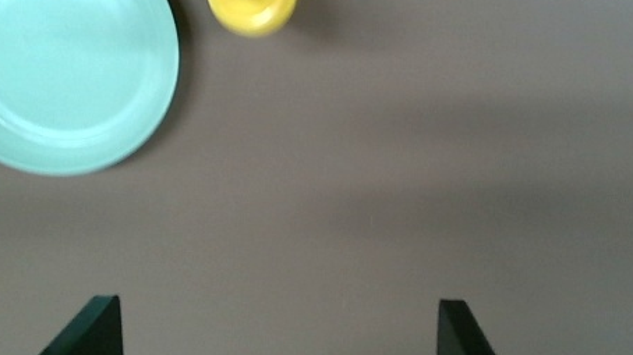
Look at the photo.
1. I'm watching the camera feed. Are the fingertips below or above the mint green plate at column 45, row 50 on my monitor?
below
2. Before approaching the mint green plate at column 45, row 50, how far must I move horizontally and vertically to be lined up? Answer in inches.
left 8.0 in, then up 3.1 in
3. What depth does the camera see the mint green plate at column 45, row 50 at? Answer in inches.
16.6 in
